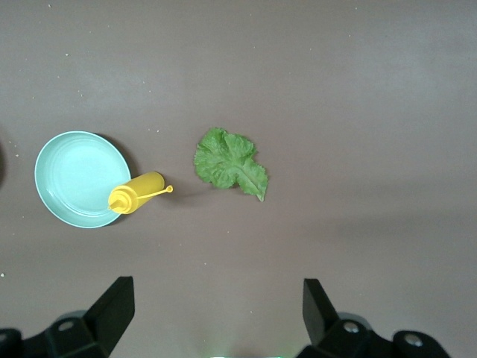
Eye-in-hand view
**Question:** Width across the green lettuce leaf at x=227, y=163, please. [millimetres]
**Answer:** 144 mm

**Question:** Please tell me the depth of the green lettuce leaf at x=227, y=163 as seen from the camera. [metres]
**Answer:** 0.564 m

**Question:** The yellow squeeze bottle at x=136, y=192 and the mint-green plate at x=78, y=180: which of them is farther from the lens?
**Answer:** the mint-green plate

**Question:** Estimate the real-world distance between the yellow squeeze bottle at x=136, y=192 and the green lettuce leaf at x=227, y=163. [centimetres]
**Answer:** 18.5 cm

